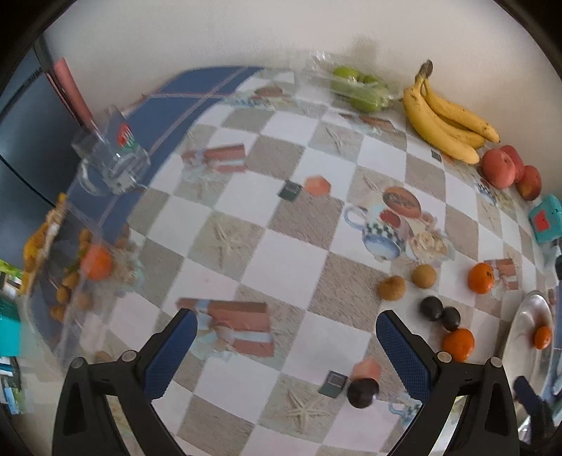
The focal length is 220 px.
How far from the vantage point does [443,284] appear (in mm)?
191

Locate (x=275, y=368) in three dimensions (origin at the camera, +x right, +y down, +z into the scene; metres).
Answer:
(-0.009, 0.108, 0.170)

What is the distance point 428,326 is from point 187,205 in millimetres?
298

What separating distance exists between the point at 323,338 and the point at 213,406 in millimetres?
126

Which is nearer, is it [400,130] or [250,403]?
[250,403]

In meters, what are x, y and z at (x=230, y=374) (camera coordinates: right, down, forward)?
(-0.050, 0.117, 0.168)

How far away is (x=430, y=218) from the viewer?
8.60 inches

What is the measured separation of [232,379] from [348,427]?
12.2cm

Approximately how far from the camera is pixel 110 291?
0.641ft

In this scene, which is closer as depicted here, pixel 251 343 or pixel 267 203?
pixel 251 343

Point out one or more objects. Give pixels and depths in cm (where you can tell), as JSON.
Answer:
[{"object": "checked tablecloth", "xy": [288, 270], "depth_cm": 20.3}, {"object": "dark plum", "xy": [362, 391], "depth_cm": 14.0}, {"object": "steel bowl", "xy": [523, 326]}]

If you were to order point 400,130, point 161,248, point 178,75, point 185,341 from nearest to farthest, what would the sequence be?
point 185,341, point 161,248, point 400,130, point 178,75

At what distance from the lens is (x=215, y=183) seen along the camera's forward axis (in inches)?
9.50

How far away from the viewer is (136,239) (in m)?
0.219

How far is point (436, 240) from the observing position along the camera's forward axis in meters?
0.209

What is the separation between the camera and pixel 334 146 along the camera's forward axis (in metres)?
0.255

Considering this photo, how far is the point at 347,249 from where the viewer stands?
0.685 feet

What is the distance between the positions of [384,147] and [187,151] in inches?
11.04
